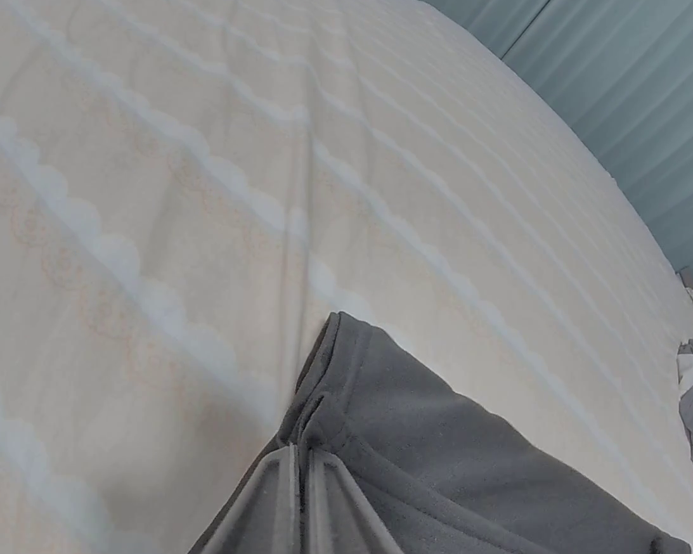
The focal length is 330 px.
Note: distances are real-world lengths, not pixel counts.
How much distance lies between point [411, 426] and point [482, 103], point to point? Round it. Approx. 54 cm
Depth comparison between point [394, 193] and point [244, 187]: which is farther? Point [394, 193]
Tell me which of point [111, 92] and point [13, 215] is more distant from the lens. Point [111, 92]
